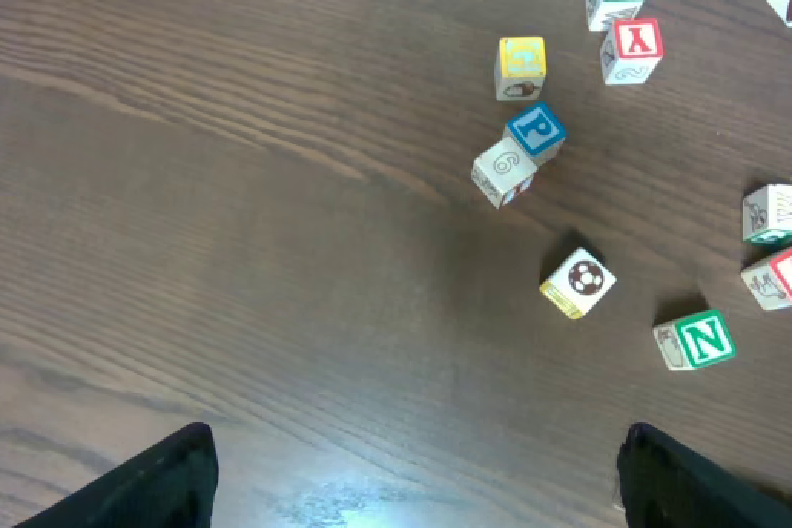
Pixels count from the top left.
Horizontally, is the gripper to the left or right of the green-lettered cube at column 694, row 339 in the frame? Left.
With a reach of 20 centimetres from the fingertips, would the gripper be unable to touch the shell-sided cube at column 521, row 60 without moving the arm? Yes.
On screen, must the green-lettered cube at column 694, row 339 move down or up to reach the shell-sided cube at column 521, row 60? Up.
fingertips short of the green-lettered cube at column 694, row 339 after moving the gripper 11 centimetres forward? Yes.
